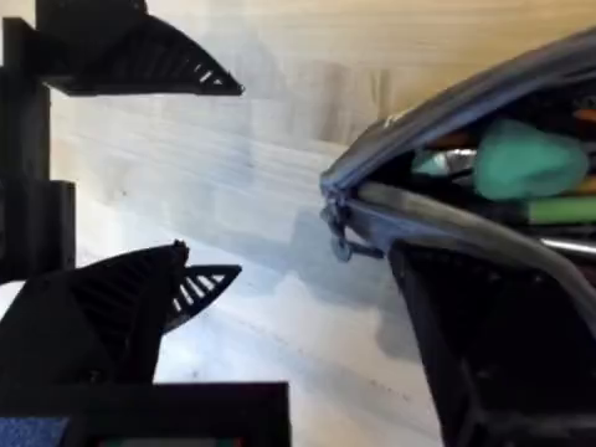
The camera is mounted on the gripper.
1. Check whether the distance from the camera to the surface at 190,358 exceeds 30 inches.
no
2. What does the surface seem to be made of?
Light-coloured wood
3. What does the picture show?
A black gripper is near an open zippered pouch filled with pen-like items and a teal object on a pale surface.
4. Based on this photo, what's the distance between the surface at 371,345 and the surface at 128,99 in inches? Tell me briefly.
About 10.8 inches, straight-line.
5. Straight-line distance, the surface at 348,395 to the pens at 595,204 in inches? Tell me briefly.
~7.1 inches
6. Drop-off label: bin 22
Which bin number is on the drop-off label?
Bin 22
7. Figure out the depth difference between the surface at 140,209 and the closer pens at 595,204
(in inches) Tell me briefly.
About 7.1 inches.
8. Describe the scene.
An open zippered pouch holding pens or similar slim items and a teal object lies on a pale, wood-like surface. Black gripper fingers with slatted sides reach in from the left, and another dark shape is at the lower right. The image is slightly blurry.
